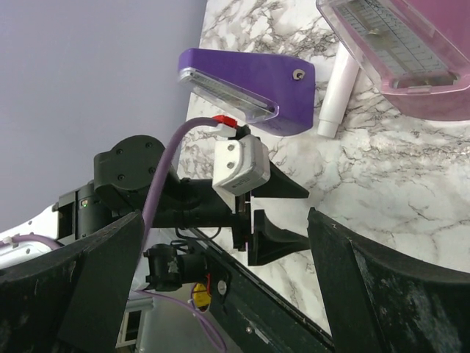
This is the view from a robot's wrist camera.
> Distance of the pink metronome from the gripper fingertips?
[a] 39 mm
[b] 85 mm
[c] 18 mm
[d] 186 mm
[d]
